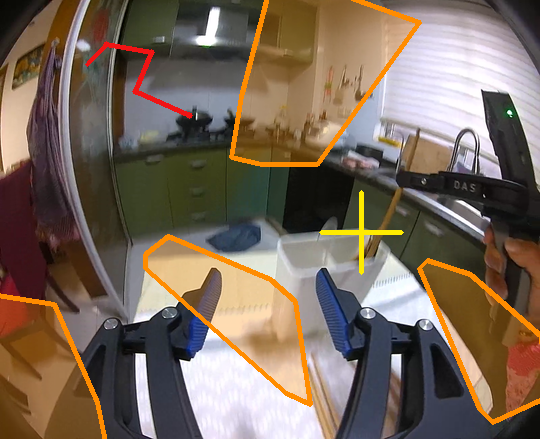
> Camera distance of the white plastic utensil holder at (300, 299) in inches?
Approximately 9in.
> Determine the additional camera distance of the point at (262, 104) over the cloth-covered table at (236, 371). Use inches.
Approximately 69in.
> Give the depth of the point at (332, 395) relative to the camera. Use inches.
Estimated at 8in.
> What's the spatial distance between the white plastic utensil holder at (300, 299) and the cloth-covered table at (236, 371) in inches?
About 6in apart.
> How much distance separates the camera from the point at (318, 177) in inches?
It's about 50in away.
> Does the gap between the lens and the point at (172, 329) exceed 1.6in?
Yes.
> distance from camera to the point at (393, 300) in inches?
Its depth is about 14in.
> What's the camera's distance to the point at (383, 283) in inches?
About 16in from the camera.
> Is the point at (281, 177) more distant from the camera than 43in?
Yes.
